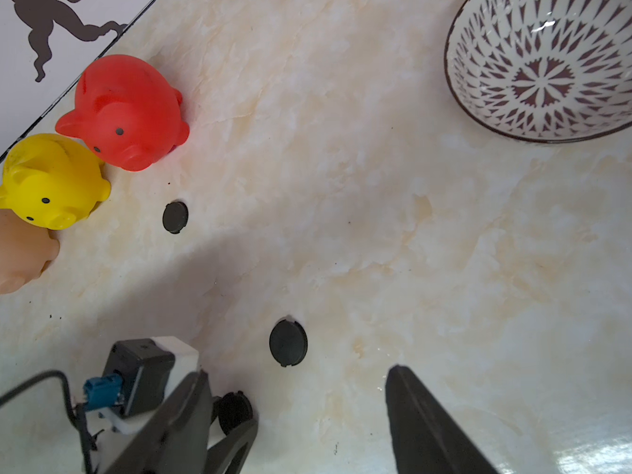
At what distance from the camera does the patterned bowl near (577, 38) appear?
A) 207 mm B) 129 mm C) 81 mm

A

Need depth of the spot at (509, 246) from the camera.
A) 69 mm B) 127 mm C) 232 mm

C

Tell me if the spot at (599, 37) is nearer to the camera than 400 mm.
A) Yes B) No

A

I'd like the distance from the camera to the spot at (394, 180).
A) 525 mm B) 270 mm C) 1021 mm

B

Between the spot at (76, 93) and the spot at (556, 189), which is nearer the lens?
A) the spot at (556, 189) B) the spot at (76, 93)

A

farther from camera: the spot at (278, 441) than the spot at (611, 447)?
A) Yes B) No

A

I'd like to know the distance between the spot at (394, 180) and the patterned bowl near (577, 38).
A) 22 mm B) 42 mm C) 77 mm D) 143 mm

D

